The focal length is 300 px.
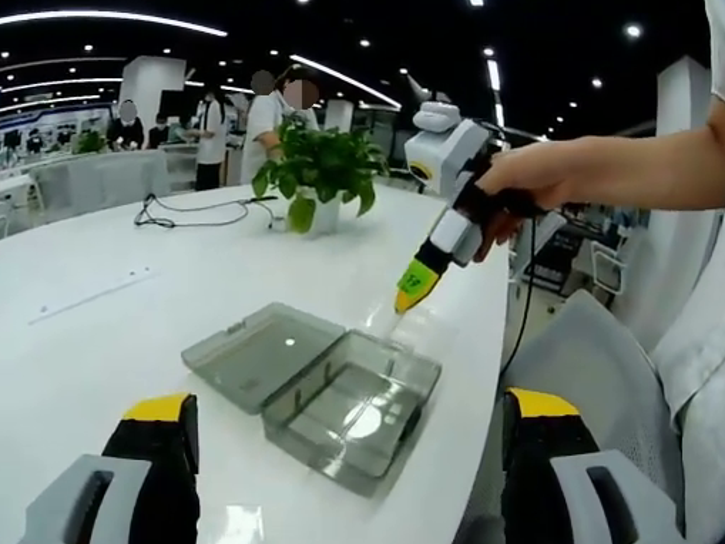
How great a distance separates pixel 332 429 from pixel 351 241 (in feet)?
1.887

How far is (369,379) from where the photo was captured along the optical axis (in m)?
0.335

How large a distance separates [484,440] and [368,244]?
0.595 m

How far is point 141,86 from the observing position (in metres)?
3.340

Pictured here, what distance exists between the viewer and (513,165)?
21.8cm

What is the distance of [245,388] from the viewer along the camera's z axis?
25.3cm

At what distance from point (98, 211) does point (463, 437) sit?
45.23 inches

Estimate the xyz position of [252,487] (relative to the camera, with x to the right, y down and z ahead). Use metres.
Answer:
(-0.086, 0.176, 0.185)

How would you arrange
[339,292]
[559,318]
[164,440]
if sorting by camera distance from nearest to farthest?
1. [164,440]
2. [559,318]
3. [339,292]

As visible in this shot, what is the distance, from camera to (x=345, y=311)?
1.538 ft

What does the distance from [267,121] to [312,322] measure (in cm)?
158.7

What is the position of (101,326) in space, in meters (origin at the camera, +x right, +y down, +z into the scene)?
(-0.358, 0.080, 0.294)

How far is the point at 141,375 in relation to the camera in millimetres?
254

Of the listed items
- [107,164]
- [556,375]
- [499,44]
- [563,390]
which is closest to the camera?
[563,390]

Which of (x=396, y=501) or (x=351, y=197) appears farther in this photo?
(x=351, y=197)

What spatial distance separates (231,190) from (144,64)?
4923 mm

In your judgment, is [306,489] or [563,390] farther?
[563,390]

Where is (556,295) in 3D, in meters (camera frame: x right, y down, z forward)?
(1.996, 0.251, 2.626)

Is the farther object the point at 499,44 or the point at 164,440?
the point at 499,44

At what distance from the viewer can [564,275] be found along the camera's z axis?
254.0cm

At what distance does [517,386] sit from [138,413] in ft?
1.278

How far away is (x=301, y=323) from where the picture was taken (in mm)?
373

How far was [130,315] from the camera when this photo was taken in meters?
0.335
